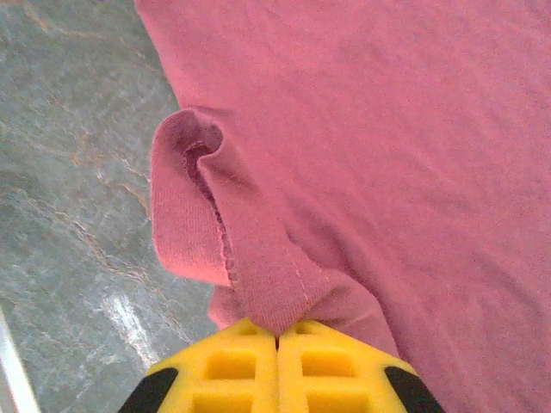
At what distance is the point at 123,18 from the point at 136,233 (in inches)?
8.83

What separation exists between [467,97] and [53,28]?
1.243 ft

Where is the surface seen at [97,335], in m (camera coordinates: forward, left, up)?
(0.208, 0.113, -0.082)

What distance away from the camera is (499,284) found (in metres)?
0.199

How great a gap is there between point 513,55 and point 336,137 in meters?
0.164

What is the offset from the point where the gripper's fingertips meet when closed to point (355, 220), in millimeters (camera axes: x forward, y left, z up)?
(126, -50, 24)

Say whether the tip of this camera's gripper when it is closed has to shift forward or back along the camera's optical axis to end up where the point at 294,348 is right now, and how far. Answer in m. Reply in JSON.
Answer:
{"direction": "back", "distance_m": 0.023}

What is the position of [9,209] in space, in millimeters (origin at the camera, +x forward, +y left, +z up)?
(248, 200, -4)

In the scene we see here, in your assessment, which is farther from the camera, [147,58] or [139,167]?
[147,58]

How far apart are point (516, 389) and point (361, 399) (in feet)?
0.579

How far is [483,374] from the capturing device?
18.1 cm

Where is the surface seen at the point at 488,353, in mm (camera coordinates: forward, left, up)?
(185, -116, -83)

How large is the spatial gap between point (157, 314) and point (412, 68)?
0.866 feet

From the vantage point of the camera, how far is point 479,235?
21.2 centimetres

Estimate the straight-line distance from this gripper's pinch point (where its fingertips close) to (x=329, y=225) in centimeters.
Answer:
12.9

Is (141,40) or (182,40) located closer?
(182,40)

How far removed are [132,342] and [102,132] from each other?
16.5 cm

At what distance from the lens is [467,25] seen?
284mm

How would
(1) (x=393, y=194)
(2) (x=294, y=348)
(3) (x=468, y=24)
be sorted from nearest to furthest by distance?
1. (2) (x=294, y=348)
2. (1) (x=393, y=194)
3. (3) (x=468, y=24)

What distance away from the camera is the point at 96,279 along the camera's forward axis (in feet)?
0.728

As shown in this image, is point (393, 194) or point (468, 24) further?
point (468, 24)

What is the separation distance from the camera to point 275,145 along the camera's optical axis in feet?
0.804

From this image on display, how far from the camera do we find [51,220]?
0.241 metres

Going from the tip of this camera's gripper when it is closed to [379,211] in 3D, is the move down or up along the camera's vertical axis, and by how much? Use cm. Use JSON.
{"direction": "up", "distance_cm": 3.0}

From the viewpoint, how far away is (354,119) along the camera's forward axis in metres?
0.252

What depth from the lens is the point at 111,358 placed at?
20.2 centimetres

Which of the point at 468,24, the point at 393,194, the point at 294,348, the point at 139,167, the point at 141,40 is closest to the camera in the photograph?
the point at 294,348
